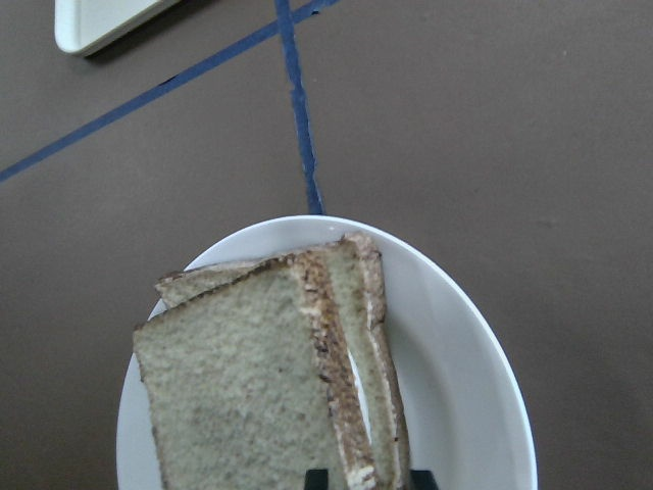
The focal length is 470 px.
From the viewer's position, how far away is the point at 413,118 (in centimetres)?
24.7

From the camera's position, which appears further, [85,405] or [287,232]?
[85,405]

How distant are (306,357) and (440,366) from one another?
2.24 inches

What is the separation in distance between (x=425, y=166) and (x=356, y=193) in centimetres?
3.9

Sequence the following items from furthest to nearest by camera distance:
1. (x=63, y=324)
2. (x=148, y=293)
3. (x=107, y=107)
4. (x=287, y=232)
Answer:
(x=107, y=107), (x=63, y=324), (x=148, y=293), (x=287, y=232)

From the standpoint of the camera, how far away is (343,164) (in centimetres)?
26.1

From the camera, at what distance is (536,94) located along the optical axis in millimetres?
222

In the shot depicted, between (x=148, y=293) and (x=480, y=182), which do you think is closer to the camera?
(x=480, y=182)

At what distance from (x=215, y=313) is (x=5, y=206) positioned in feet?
1.001

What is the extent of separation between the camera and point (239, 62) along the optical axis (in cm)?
31.0

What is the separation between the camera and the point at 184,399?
204 millimetres

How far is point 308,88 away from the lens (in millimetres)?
282

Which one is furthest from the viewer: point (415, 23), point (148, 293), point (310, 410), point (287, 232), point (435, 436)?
point (148, 293)

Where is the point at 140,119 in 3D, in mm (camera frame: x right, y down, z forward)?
(-136, -89, 341)

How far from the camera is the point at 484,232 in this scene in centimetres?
21.9

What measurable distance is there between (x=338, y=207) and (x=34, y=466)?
27.6cm

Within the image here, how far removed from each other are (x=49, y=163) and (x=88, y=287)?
121 mm

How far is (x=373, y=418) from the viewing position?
178 millimetres

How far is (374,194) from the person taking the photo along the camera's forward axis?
24.8 cm

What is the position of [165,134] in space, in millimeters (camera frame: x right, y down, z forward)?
(-112, -76, 328)

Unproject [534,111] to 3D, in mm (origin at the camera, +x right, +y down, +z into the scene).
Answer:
(96, -62, 220)

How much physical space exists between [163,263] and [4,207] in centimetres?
19.5
